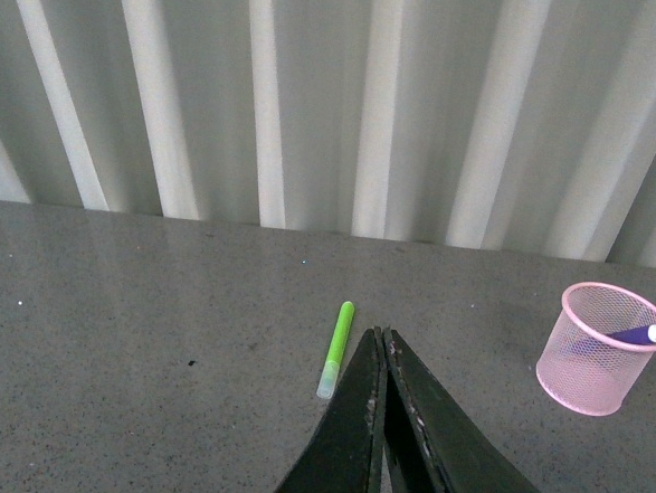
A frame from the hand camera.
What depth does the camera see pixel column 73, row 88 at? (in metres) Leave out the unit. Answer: 0.602
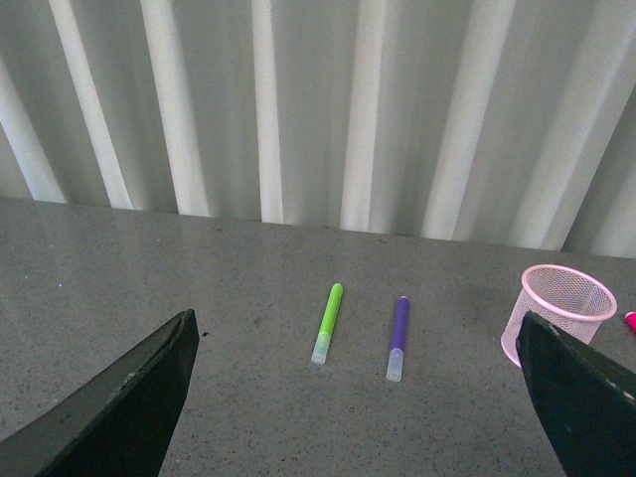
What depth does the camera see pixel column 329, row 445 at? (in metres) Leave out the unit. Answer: 0.357
